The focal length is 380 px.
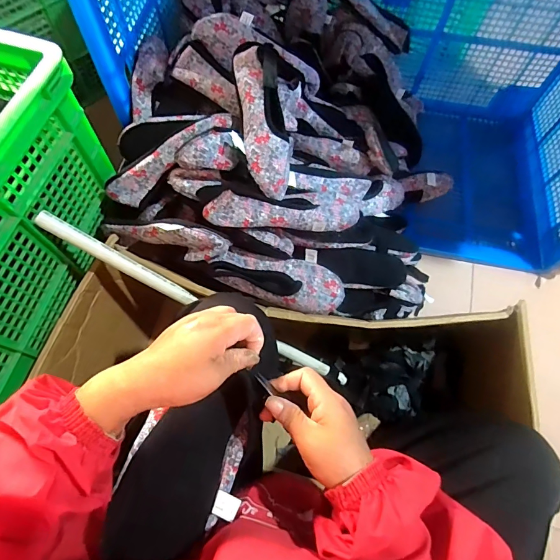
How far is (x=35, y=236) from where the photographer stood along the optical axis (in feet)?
1.83

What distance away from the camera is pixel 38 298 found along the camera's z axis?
598 millimetres

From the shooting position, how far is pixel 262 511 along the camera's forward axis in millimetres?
389

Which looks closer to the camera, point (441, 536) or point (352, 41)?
point (441, 536)

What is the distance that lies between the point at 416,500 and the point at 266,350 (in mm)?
272

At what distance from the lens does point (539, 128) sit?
109.0 centimetres

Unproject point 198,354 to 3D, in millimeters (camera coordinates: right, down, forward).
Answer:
(-71, 64, 329)

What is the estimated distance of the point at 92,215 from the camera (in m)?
0.69

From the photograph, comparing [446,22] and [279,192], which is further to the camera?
[446,22]

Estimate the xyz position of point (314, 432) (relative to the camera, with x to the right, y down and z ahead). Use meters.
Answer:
(0.031, 0.136, 0.339)

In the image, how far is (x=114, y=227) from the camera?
0.67m

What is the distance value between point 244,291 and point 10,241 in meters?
0.35

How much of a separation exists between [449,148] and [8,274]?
1164mm

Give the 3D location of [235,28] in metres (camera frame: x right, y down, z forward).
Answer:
(-0.080, -0.455, 0.687)

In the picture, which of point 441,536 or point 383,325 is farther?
point 383,325

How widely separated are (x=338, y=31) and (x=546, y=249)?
78.0cm

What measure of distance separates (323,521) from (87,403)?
0.739ft

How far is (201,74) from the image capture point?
696 mm

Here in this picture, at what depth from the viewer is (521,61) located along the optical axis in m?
1.03

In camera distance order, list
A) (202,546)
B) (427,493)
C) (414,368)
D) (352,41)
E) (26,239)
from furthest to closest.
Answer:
(352,41)
(414,368)
(26,239)
(202,546)
(427,493)

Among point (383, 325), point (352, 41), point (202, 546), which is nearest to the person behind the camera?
point (202, 546)

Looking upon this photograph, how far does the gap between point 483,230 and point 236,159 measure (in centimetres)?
78.1

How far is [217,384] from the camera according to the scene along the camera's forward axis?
34.4 cm
